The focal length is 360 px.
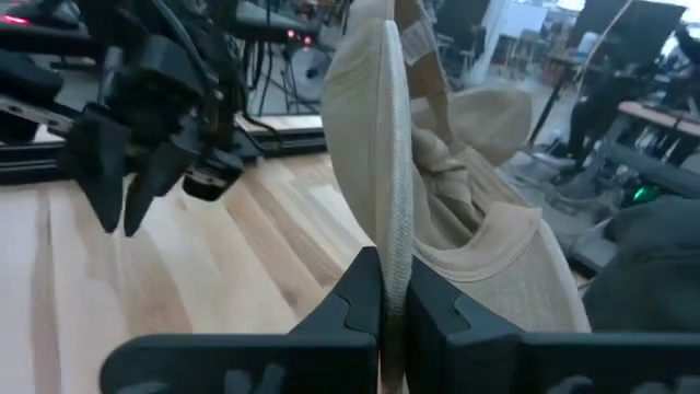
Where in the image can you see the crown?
[481,219]

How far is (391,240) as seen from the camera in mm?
87

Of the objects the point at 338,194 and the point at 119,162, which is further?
the point at 338,194

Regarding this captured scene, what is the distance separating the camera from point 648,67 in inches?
105.63

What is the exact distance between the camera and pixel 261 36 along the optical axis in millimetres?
1119

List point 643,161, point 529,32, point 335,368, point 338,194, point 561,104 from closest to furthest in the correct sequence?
point 335,368
point 338,194
point 643,161
point 561,104
point 529,32

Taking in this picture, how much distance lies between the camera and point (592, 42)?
9.538 feet

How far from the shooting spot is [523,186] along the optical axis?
3092 mm

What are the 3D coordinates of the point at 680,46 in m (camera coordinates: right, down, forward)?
(2.389, -1.111, 2.552)

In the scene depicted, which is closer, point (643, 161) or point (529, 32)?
point (643, 161)

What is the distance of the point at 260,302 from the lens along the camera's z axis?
0.35 meters

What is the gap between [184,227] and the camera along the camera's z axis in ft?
1.36

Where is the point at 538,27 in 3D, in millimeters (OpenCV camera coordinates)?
(2095, -1921, 3929)

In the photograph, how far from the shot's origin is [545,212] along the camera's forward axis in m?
2.73

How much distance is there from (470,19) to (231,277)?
16.270ft

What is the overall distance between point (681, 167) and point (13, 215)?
11.341 ft

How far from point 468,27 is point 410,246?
16.791ft

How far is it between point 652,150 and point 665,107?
0.31 meters
